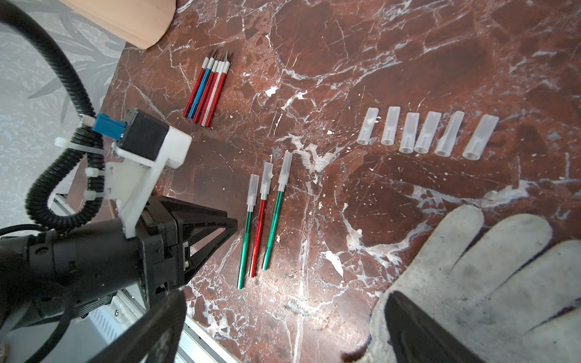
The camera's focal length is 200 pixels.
<question>For this image, determine the depth of the bare knives seen at [209, 85]. (Unit: mm)</question>
<answer>373 millimetres</answer>
<question>Along the viewing direction, how far away is the spot at [292, 148], in mm?</question>
<answer>279 millimetres</answer>
<question>Depth estimate for the spot at [226, 320], please. (Unit: mm)</question>
<answer>271 millimetres</answer>
<question>What's the z-distance of the spot at [448, 15] from the camera, in mm?</question>
<answer>227 millimetres</answer>
<question>Is the spot at [292, 331] farther from the camera than the spot at [210, 61], or is it the other way around?</question>
<answer>The spot at [210, 61]</answer>
